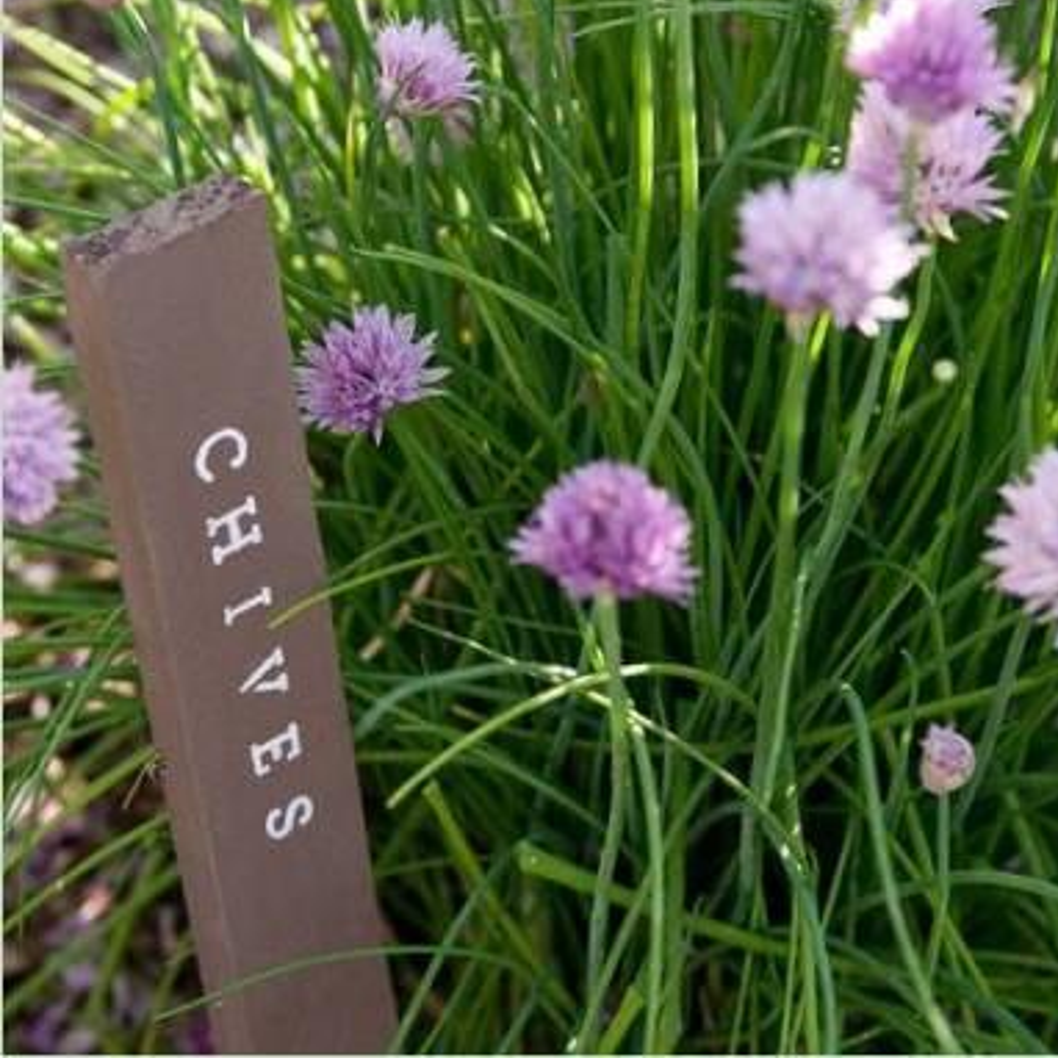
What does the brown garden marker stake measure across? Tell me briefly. I'd estimate 0.038 m.
